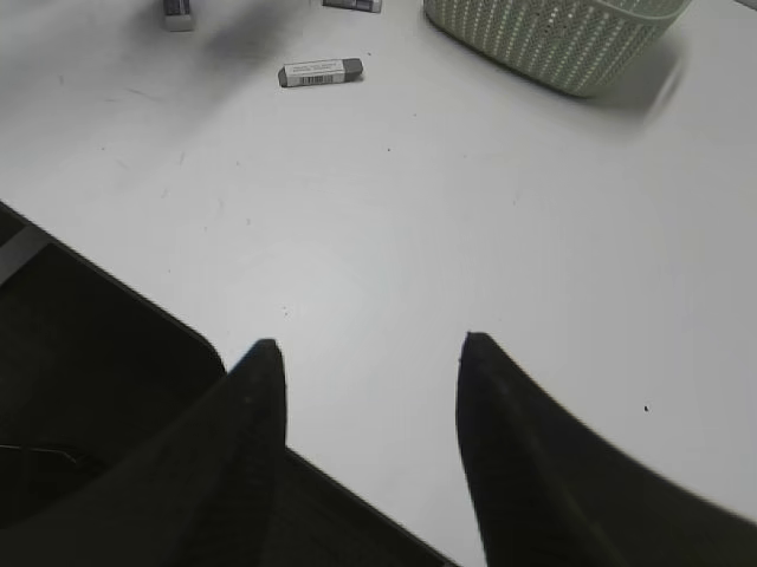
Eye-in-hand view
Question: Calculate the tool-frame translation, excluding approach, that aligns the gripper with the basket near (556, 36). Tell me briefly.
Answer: Move 13.8 centimeters right and 4.8 centimeters up.

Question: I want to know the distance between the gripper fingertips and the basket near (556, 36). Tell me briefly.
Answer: Distance is 37.9 centimeters.

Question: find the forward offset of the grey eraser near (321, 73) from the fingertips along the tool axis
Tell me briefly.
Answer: Close to 36.0 centimeters.

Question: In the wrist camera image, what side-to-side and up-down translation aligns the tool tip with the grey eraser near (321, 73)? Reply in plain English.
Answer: Needs 3.4 centimeters left and 2.2 centimeters up to point at the grey eraser near (321, 73).

